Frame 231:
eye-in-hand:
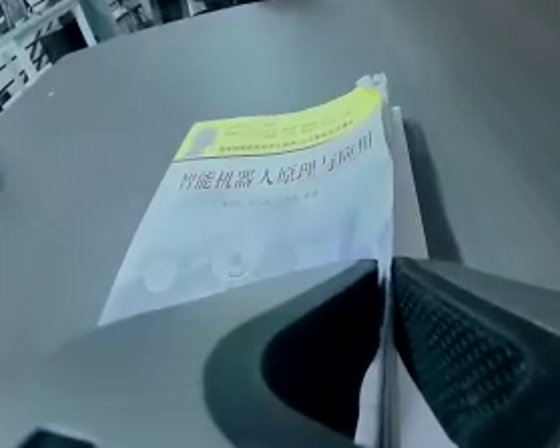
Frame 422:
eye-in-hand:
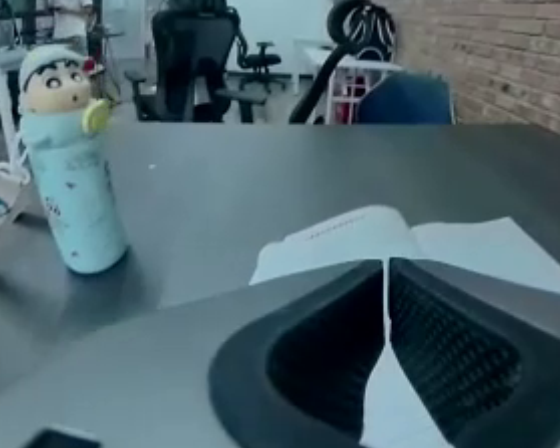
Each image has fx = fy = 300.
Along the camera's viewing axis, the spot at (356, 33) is one hundred eighty-four centimetres out.
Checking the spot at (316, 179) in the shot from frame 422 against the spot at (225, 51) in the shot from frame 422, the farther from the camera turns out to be the spot at (225, 51) in the shot from frame 422.
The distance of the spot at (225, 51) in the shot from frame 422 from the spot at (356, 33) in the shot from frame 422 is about ninety-four centimetres.
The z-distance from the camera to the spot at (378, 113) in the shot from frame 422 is one hundred twenty-five centimetres.
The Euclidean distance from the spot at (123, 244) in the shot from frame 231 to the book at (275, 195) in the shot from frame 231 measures twelve centimetres.
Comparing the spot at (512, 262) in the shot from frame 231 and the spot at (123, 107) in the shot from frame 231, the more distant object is the spot at (123, 107) in the shot from frame 231.
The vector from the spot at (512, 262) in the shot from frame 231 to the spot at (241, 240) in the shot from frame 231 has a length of sixteen centimetres.
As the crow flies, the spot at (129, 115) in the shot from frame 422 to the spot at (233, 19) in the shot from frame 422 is two hundred twenty-six centimetres.
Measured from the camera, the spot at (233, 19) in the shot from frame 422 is one hundred fifty-eight centimetres away.
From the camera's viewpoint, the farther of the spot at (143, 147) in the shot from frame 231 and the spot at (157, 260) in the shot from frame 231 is the spot at (143, 147) in the shot from frame 231.
